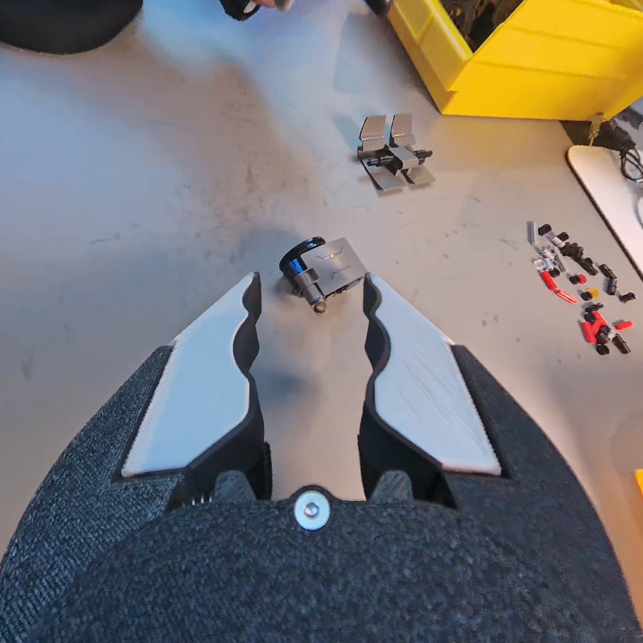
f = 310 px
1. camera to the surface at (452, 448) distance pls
6.7 centimetres
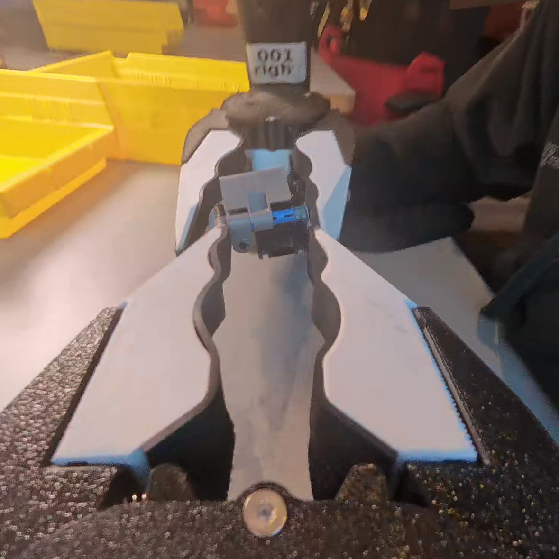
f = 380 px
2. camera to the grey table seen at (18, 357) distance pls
23.8 centimetres
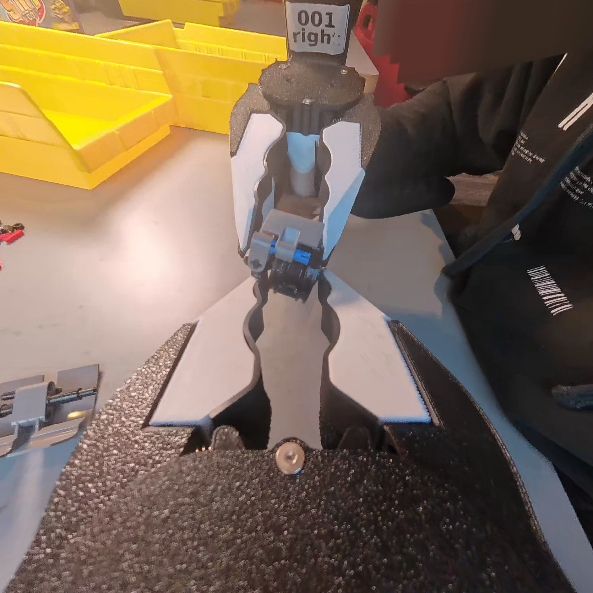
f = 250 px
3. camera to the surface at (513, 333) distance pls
17.7 centimetres
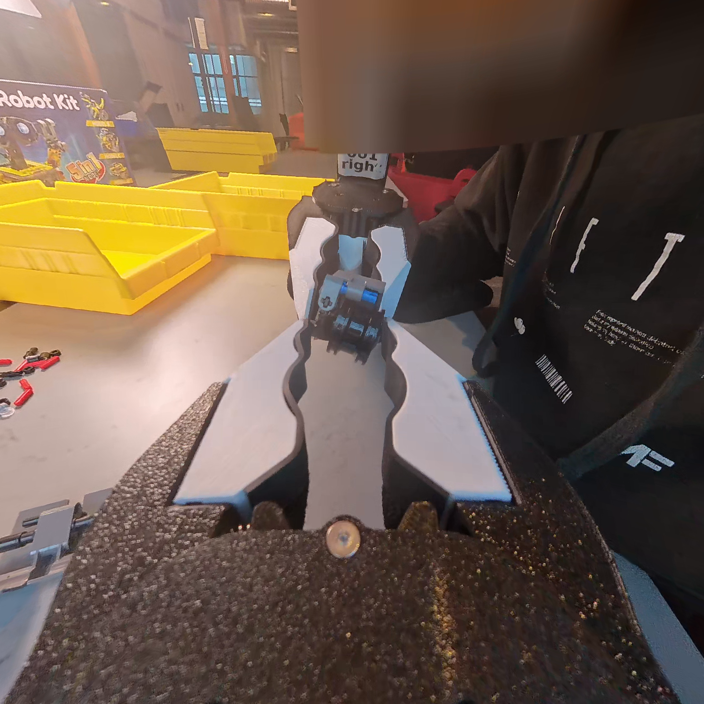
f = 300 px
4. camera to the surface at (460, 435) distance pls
7.6 centimetres
